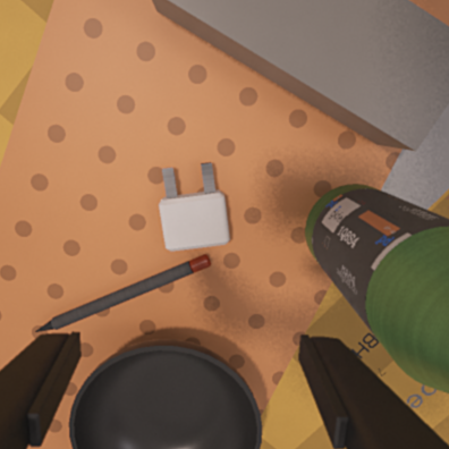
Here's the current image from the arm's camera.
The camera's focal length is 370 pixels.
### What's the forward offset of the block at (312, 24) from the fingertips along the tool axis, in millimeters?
93 mm.

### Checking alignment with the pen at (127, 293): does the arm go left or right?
Left.

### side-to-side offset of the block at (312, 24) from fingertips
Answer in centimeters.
Right by 5.3 cm.

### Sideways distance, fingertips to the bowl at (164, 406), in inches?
Left by 0.8 in.

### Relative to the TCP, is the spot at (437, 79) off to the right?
Yes.

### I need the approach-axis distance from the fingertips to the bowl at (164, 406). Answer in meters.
0.122 m.

